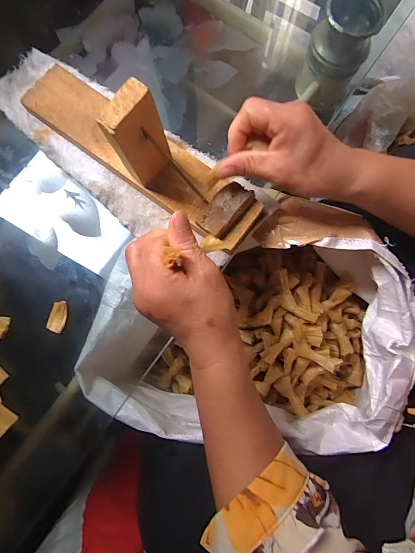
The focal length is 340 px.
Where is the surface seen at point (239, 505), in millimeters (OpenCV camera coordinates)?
(24, 168, 255)

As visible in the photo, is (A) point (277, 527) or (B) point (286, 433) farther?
(B) point (286, 433)

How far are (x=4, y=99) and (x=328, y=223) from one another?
0.381 metres

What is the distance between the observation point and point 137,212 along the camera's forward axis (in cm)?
34.9

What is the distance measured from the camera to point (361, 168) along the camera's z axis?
28.7 cm

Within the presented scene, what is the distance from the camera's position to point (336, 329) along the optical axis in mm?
475

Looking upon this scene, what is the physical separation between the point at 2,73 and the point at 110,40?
130 mm

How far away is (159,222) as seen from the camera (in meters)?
0.349

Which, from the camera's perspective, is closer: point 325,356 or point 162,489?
point 162,489

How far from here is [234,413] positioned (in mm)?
268

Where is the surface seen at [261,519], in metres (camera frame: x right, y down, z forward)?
(0.039, 0.176, 0.252)

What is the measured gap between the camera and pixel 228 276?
19.15 inches

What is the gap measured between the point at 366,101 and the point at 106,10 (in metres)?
0.445

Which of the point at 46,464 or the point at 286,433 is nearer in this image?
the point at 286,433

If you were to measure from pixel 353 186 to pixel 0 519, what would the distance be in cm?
52.6

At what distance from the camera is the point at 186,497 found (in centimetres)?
36.2

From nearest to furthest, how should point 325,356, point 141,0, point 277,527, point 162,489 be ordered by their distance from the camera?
1. point 277,527
2. point 162,489
3. point 325,356
4. point 141,0

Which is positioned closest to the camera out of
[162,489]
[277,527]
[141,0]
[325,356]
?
[277,527]

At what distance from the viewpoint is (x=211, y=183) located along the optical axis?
0.996ft

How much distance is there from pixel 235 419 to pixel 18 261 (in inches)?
10.42

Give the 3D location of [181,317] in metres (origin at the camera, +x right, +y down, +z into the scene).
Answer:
(-0.019, 0.030, 0.255)

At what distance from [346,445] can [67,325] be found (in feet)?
1.050

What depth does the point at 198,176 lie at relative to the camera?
33.9 cm
